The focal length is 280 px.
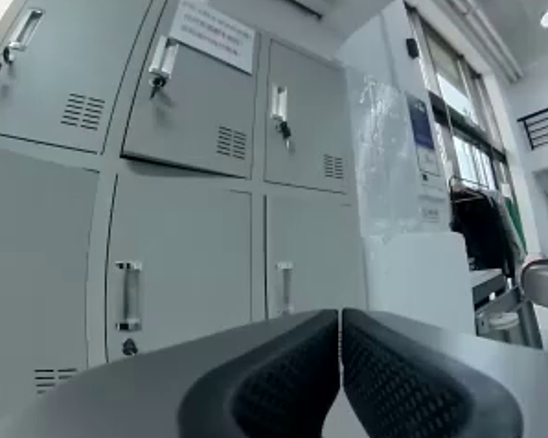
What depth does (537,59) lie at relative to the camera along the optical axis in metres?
3.961

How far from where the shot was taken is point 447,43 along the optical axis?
3870 mm

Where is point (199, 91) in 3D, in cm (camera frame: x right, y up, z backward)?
(-16.5, 26.2, -55.4)

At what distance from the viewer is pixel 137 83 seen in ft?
1.671

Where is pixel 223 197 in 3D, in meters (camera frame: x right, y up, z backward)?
(-0.102, 0.041, -0.569)

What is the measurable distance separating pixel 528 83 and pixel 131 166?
7.787 m

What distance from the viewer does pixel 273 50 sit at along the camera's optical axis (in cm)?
69.2

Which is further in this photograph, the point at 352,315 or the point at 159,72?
the point at 159,72

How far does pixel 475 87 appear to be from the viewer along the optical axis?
4.281m

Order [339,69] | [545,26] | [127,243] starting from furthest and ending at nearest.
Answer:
[545,26] > [339,69] > [127,243]

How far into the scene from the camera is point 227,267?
0.552 meters

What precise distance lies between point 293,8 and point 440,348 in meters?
1.896

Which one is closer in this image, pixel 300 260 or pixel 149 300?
pixel 149 300

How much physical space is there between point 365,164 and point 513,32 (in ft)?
20.972

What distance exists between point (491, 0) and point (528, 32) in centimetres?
138.2

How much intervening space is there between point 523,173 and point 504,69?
2.731m

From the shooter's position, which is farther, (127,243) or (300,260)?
(300,260)

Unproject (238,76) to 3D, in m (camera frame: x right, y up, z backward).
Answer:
(-0.096, 0.334, -0.618)

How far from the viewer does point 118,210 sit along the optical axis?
462 millimetres

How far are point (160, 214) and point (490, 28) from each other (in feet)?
20.765

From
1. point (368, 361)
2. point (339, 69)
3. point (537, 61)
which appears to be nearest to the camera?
point (368, 361)

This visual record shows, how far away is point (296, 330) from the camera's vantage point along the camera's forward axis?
0.100m

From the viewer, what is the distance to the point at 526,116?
14.602 feet
